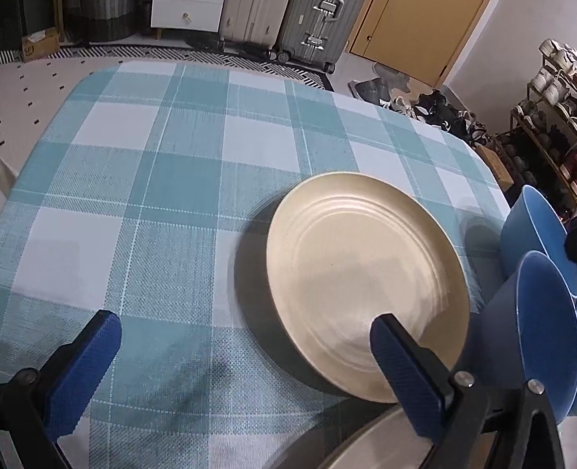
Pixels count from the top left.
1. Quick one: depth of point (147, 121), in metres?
About 0.255 m.
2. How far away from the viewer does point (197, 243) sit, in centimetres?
Approximately 20.6 cm.
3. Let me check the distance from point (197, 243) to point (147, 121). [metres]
0.148 m or so.
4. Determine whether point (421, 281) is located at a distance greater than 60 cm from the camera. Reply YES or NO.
NO.
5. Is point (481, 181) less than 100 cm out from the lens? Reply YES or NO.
YES.
